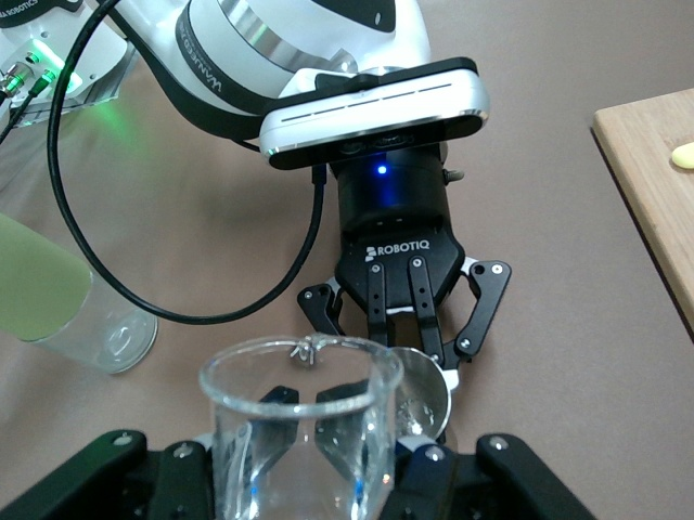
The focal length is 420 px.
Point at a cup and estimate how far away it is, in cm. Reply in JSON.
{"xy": [315, 476], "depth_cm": 10.0}
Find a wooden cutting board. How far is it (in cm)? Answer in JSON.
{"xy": [640, 134], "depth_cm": 33.5}
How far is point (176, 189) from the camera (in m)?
0.50
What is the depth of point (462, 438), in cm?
27.3
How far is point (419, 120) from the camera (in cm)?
20.2
